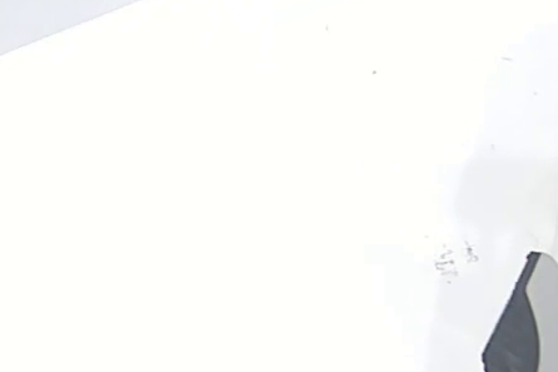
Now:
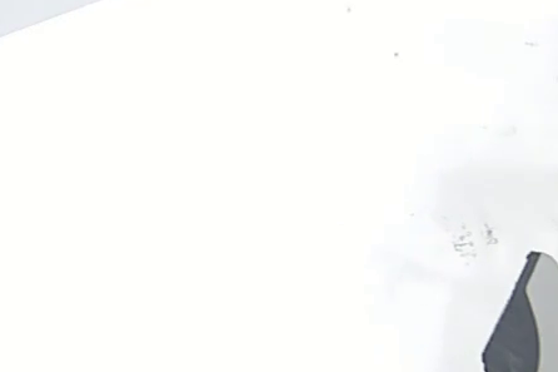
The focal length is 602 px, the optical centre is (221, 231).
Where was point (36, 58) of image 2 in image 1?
[20, 82]
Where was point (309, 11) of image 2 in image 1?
[287, 30]
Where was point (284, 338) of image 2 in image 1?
[269, 361]
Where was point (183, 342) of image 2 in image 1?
[169, 367]
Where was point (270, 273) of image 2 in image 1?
[254, 296]
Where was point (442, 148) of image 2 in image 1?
[421, 166]
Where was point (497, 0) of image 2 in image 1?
[472, 15]
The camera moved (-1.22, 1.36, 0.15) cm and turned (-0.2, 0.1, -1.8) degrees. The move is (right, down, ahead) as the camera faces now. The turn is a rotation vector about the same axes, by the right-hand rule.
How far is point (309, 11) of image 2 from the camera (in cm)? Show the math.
Match in image 1: (287, 30)
Lens distortion: small
Without the rotation = (287, 30) rotated by (0.2, -0.1, 1.8) degrees = (292, 30)
Shift in y = 30 − 11 = 19 px
Pixels from centre = 30 − 231 = -201 px
Depth = (focal length × move down − pixels from centre × move ahead) ÷ shift = (602 × 1.36 − (-201) × 0.15) ÷ 19 = (818.72 − (-30.15)) ÷ 19 = 848.87 ÷ 19 = 44.7 cm
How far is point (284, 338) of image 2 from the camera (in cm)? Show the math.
Match in image 1: (269, 361)
Lens distortion: small
Without the rotation = (269, 361) rotated by (0.2, -0.1, 1.8) degrees = (264, 360)
Shift in y = 360 − 338 = 22 px
Pixels from centre = 360 − 231 = 129 px
Depth = (focal length × move down − pixels from centre × move ahead) ÷ shift = (602 × 1.36 − 129 × 0.15) ÷ 22 = (818.72 − 19.35) ÷ 22 = 799.37 ÷ 22 = 36.3 cm
